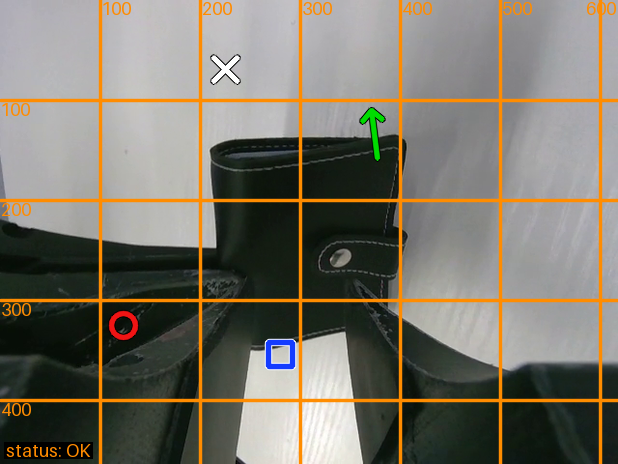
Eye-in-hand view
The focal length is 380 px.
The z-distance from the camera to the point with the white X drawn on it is 23.2 centimeters.
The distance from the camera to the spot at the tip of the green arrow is 18.2 centimeters.
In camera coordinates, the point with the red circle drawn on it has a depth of 14.1 centimeters.
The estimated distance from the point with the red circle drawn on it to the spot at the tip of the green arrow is 14.3 centimeters.
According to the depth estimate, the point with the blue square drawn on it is 25.2 centimeters from the camera.
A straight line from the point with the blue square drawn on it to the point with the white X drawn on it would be 18.5 centimeters long.
